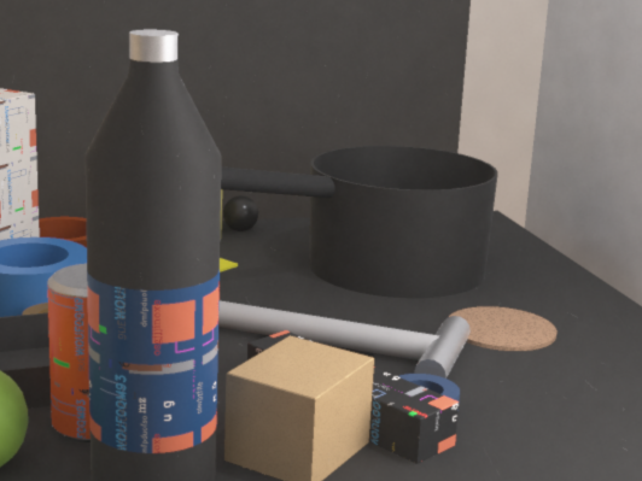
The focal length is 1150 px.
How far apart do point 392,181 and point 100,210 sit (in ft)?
2.187

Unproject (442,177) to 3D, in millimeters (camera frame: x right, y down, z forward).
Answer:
(139, -72, 1330)

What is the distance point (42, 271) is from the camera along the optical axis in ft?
3.500

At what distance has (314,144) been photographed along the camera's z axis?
1610mm

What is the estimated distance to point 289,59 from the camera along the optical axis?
1.564m

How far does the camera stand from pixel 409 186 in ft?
4.418

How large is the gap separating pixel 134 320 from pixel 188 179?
0.322ft

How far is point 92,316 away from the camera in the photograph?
2.466ft

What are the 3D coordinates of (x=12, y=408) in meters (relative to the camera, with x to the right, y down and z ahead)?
(-0.211, 0.115, 0.781)

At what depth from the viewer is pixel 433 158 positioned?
4.364 feet

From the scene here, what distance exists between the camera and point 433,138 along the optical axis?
65.22 inches

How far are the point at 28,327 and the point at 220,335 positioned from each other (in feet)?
0.578

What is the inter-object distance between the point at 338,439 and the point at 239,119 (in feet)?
2.671

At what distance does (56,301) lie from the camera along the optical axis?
2.703 ft

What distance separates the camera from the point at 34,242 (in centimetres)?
114.8

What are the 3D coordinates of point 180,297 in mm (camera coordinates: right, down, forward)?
(-90, 36, 732)
